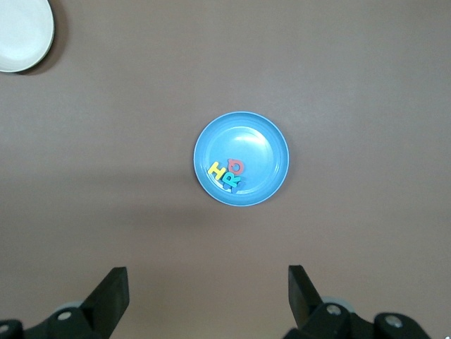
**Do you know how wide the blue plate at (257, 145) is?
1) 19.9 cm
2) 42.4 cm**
1

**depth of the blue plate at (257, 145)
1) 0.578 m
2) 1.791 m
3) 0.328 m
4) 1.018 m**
1

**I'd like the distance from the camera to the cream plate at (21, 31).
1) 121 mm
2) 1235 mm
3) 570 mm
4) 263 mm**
3

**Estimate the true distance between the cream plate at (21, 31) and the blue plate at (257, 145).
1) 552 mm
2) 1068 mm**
1

